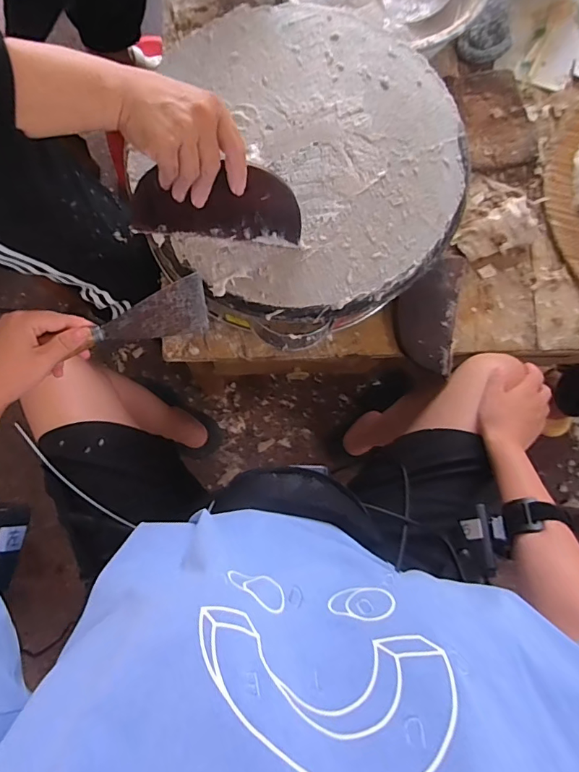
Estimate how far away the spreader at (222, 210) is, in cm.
46.7
